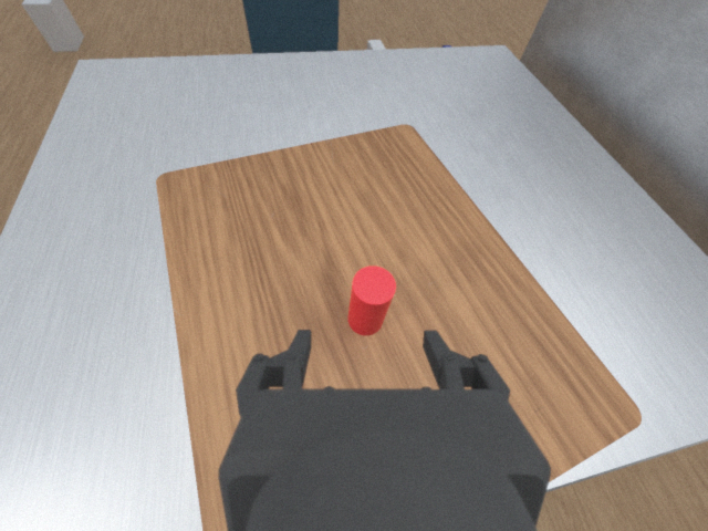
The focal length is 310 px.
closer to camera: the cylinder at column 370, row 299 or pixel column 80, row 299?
cylinder at column 370, row 299

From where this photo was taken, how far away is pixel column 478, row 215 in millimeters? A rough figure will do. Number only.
402

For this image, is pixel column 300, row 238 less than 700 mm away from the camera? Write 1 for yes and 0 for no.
1

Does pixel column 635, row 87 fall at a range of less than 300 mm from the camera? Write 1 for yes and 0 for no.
0

